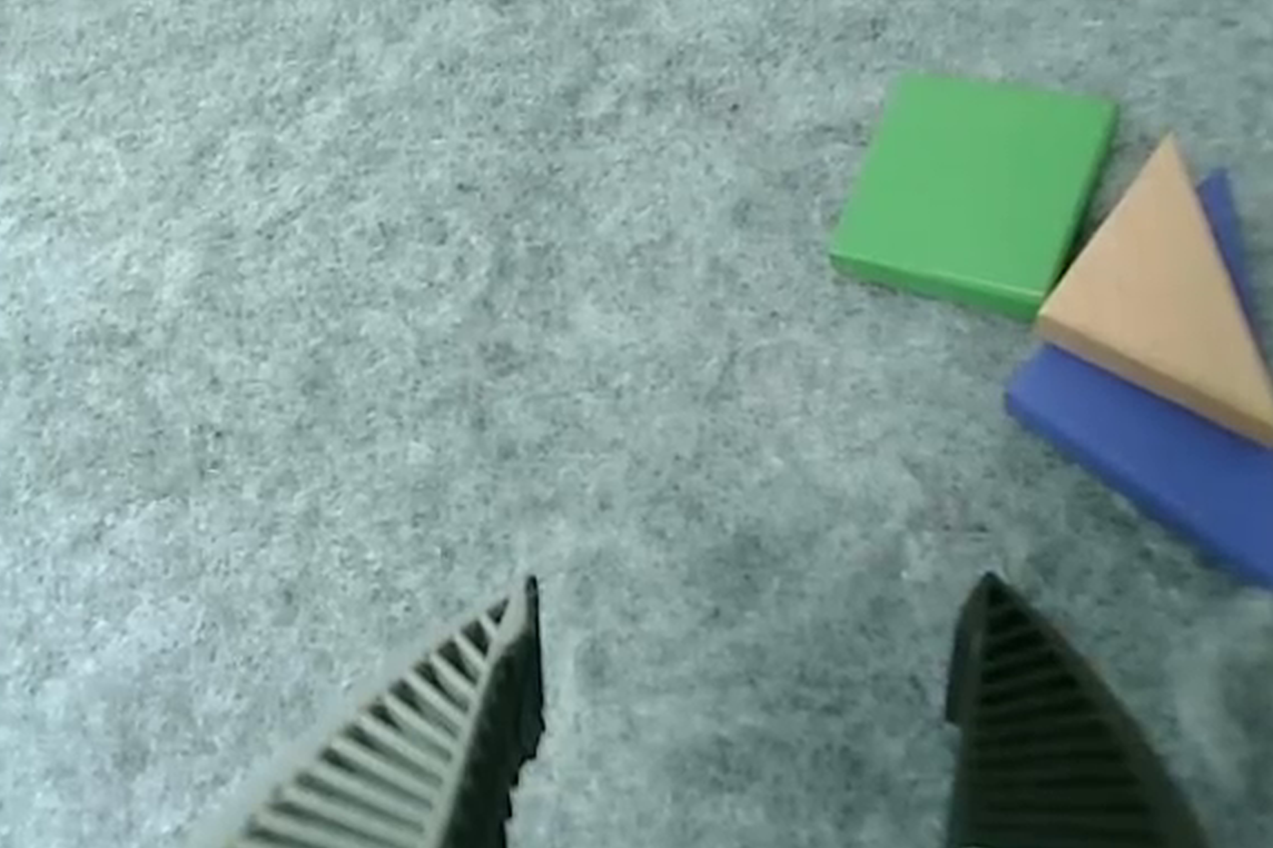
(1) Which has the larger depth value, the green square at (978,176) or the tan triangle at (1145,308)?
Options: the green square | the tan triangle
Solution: the green square
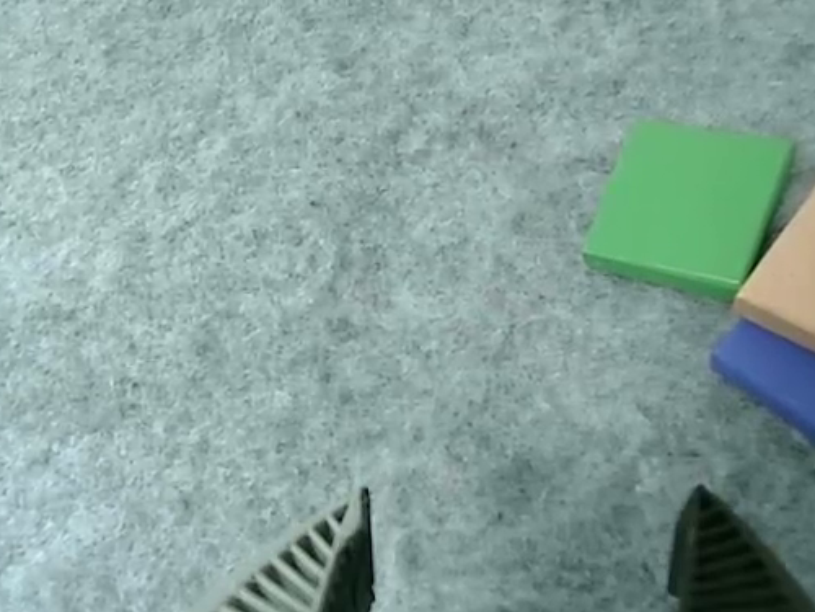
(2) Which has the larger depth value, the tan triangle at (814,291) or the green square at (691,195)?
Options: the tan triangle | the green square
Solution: the green square
